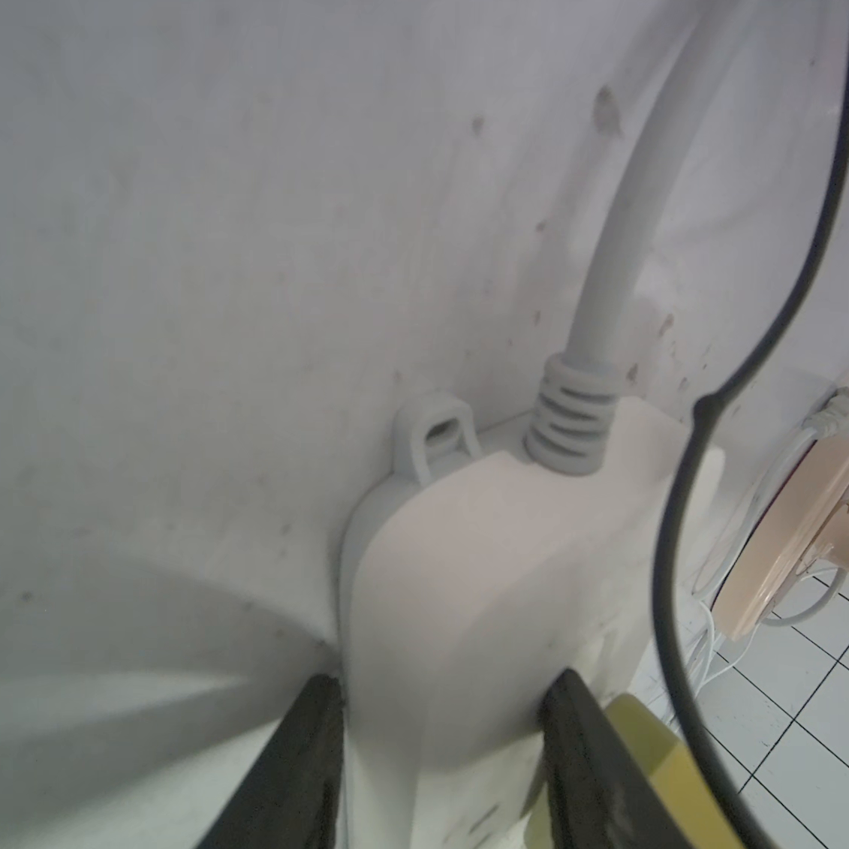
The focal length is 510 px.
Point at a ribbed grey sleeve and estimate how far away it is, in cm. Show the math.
Pixel: (570, 422)
Opposite edges: (534, 404), (611, 427)
Span in pixels = √((611 - 534)² + (427 - 404)²) = 80 px
Physical span ≈ 1.2 cm
Distance from the camera = focal length × physical span / span in pixels = 510 × 1.2 / 80 = 7.7 cm
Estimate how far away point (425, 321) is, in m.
0.067
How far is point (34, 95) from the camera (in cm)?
3.6
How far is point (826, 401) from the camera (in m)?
0.297
